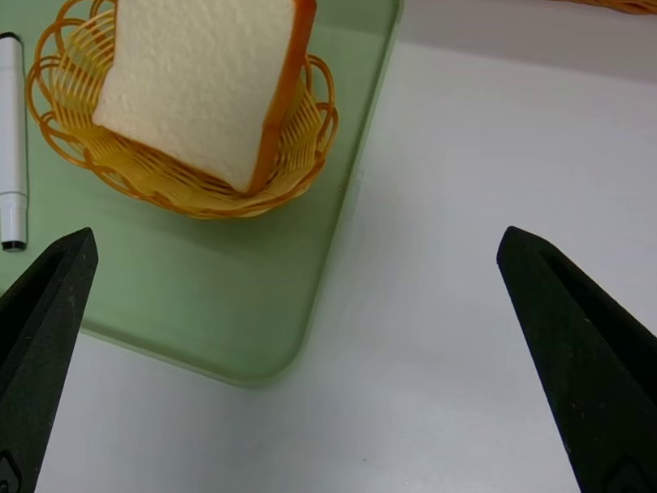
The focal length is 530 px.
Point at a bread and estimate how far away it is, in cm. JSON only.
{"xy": [211, 25], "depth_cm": 26.3}
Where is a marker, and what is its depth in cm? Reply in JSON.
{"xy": [13, 200], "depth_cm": 33.9}
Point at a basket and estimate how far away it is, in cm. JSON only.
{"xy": [136, 169], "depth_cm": 30.1}
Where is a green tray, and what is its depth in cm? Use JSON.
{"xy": [204, 291], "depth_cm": 31.8}
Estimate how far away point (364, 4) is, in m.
0.323
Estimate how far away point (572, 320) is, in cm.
9.0
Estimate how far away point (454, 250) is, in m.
0.294
